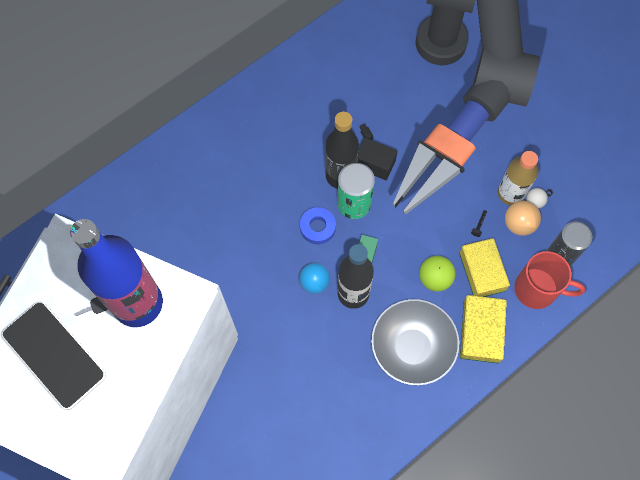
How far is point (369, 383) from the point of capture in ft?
4.984

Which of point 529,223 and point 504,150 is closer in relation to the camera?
point 529,223

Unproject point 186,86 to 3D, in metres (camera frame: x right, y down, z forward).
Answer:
(-0.418, -0.481, 2.636)

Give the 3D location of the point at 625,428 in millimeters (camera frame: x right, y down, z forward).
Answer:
(825, 509, 2273)

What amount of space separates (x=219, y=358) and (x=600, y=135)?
87.7cm

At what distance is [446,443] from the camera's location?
2.260m

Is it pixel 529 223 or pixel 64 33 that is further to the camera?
pixel 64 33

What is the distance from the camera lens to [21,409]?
1194mm

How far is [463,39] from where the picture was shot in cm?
172.5

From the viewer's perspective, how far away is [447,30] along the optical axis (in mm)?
1662

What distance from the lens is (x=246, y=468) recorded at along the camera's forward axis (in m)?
1.469

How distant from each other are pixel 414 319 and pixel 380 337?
7.5 cm

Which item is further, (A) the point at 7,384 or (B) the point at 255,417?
(B) the point at 255,417

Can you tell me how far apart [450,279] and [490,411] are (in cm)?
88.1

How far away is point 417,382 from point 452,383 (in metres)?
0.078

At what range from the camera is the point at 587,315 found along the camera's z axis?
238.0 cm

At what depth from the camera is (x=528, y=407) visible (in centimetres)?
229.2
